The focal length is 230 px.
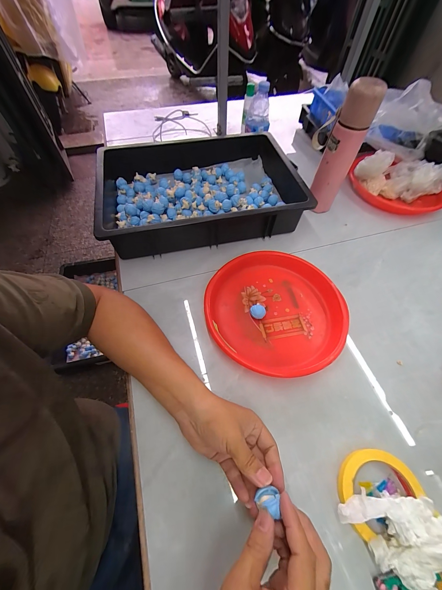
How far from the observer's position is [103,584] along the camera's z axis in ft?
1.16

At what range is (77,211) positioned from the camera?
5.286ft

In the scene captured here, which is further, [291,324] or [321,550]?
[291,324]

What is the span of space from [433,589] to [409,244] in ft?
1.87

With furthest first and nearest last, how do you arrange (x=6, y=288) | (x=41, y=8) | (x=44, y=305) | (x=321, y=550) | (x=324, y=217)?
(x=41, y=8), (x=324, y=217), (x=44, y=305), (x=6, y=288), (x=321, y=550)

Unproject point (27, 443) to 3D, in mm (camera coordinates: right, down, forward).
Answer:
(-206, 158, 249)

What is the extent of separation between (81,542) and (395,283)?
0.69 meters

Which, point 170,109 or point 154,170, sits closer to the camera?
point 154,170

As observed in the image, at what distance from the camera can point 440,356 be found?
1.364ft

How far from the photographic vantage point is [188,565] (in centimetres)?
27.8

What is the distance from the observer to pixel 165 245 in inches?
19.51

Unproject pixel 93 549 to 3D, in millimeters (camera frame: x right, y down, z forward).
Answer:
(-182, 363, 333)

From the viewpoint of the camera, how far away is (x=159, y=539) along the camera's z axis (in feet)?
0.95

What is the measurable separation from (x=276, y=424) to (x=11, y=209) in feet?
6.48

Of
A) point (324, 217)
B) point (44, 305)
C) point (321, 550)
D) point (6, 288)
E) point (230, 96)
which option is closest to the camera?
point (321, 550)

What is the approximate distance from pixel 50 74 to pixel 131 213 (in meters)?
2.26

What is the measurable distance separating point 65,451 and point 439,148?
1076 millimetres

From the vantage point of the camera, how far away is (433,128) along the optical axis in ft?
2.18

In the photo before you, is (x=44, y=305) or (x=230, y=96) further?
(x=230, y=96)

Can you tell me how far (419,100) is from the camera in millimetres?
614

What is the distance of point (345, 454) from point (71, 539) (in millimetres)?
384

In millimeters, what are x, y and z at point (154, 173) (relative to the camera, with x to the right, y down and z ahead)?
(-178, -326, 625)

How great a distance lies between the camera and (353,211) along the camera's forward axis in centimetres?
61.9
